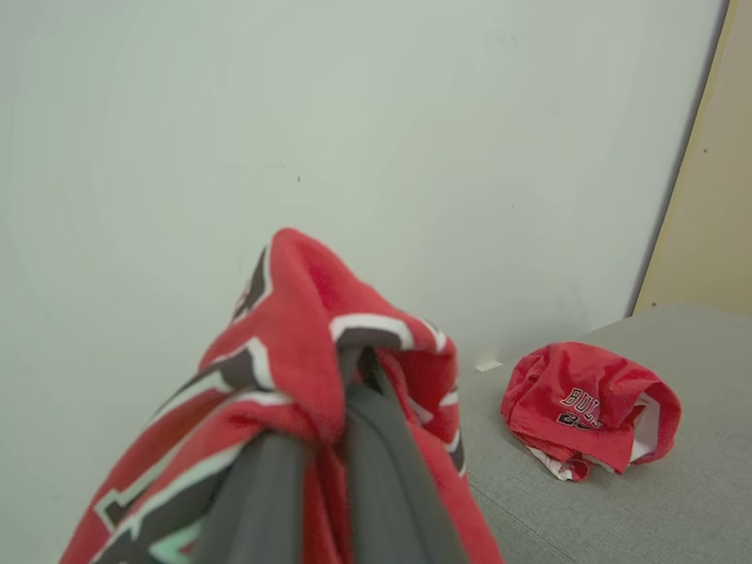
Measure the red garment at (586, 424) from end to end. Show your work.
Actual size ≈ 14.2 cm
Edges: (565, 479), (614, 354)
Size in pixels = √((614 − 565)² + (479 − 354)²) = 134 px
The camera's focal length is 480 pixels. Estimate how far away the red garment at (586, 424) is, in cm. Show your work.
Distance = focal length × actual size ÷ size in pixels = 480 × 14.2 ÷ 134 = 50.9 cm
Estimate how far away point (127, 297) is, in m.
0.570
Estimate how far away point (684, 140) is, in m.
1.338
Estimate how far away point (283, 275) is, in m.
0.093
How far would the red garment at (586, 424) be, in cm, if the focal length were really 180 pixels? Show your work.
Distance = focal length × actual size ÷ size in pixels = 180 × 14.2 ÷ 134 = 19.1 cm
